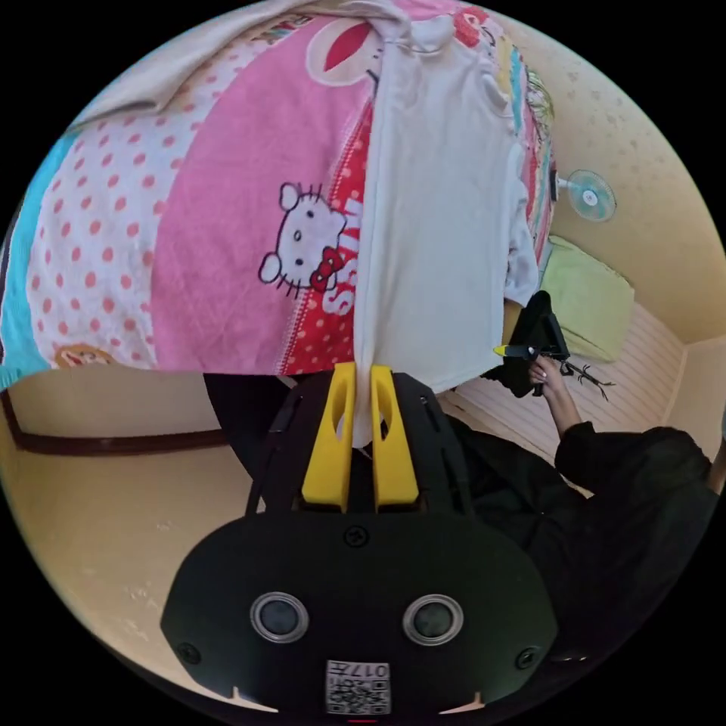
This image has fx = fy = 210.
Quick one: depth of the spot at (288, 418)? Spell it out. three inches
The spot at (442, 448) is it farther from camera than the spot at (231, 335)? no
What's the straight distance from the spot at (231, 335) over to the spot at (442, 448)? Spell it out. six inches
